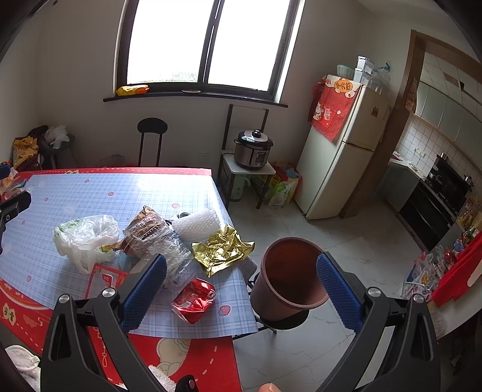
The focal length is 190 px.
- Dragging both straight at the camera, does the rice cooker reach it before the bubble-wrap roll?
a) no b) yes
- a
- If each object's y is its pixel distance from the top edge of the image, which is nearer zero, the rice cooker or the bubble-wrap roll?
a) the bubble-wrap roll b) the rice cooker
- b
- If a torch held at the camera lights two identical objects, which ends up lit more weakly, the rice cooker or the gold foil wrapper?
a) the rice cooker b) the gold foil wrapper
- a
